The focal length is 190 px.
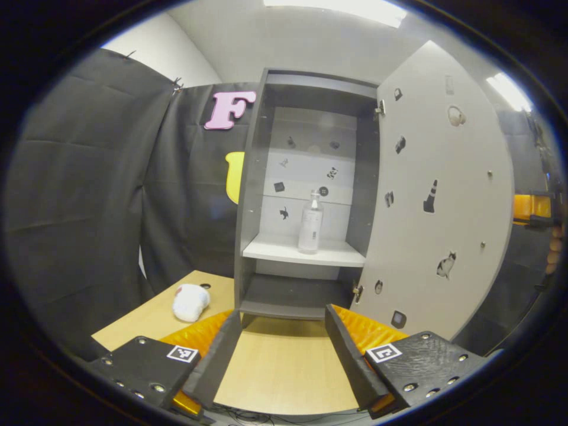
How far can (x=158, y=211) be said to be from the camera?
0.97 metres

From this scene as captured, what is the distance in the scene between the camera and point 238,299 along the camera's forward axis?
20.85 inches

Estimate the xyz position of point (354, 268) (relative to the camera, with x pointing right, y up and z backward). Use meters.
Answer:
(0.250, -0.223, -0.606)

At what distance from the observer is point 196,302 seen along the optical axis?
58.5cm

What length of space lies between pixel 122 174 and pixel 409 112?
1292mm

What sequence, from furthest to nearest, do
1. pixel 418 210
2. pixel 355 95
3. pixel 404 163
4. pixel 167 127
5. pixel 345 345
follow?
pixel 167 127 > pixel 355 95 > pixel 404 163 > pixel 418 210 > pixel 345 345

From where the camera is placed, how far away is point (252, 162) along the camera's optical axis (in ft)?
1.75

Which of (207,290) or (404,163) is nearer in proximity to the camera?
(404,163)

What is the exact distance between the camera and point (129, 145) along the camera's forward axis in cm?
76.9

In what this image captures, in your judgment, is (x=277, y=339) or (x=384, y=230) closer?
(x=384, y=230)

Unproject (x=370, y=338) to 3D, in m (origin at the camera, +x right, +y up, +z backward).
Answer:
(0.054, -0.088, -0.084)

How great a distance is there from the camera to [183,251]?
1.03 metres

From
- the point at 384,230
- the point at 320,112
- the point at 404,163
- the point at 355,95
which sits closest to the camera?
the point at 404,163

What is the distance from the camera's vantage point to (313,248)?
0.57m

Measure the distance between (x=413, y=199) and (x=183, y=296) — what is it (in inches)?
31.42

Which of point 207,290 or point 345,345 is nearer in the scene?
point 345,345

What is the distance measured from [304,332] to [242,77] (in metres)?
3.23

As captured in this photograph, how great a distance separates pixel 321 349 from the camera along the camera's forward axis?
0.48m

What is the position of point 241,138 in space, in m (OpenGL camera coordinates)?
(-0.246, 0.493, -0.995)

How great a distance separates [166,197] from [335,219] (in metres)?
0.96

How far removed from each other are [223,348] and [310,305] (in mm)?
573

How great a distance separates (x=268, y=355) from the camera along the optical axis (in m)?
0.44

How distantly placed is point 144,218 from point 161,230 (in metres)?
0.16
